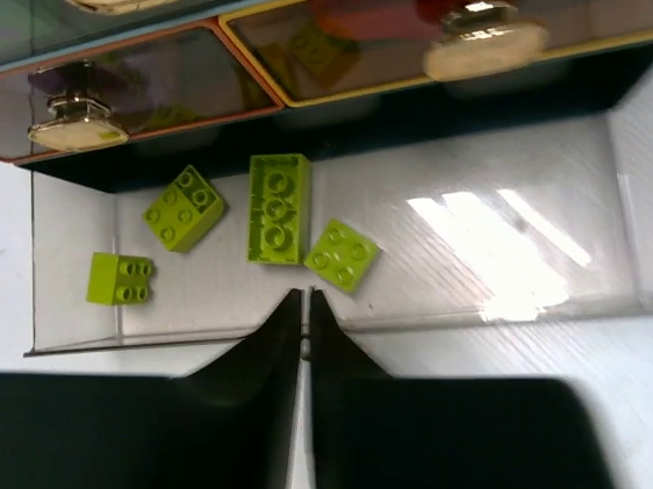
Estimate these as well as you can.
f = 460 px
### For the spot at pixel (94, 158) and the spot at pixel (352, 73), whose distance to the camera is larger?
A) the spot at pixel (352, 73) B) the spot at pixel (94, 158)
B

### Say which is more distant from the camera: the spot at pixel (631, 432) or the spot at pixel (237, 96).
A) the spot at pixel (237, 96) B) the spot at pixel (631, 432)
B

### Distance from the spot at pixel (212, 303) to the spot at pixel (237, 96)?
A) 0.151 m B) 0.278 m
A

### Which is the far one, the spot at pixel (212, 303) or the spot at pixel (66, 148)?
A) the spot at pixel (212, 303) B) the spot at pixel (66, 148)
A

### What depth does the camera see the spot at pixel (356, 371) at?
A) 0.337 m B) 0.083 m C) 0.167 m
B

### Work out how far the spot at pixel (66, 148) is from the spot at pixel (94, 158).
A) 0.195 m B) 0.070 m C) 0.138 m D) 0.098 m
D

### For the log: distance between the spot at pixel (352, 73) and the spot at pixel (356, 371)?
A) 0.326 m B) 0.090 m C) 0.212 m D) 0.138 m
D

